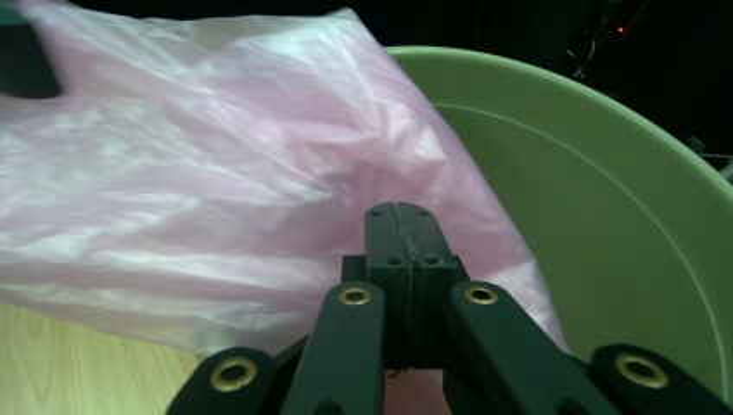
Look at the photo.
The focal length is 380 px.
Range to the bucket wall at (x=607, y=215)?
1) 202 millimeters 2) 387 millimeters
1
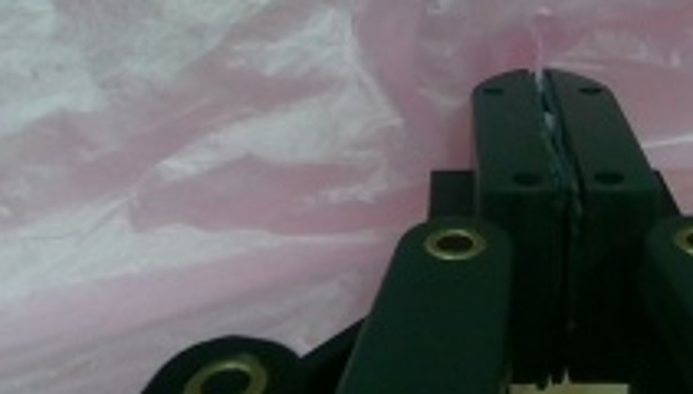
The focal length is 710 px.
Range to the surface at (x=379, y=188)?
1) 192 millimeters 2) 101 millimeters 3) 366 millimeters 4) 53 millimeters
2
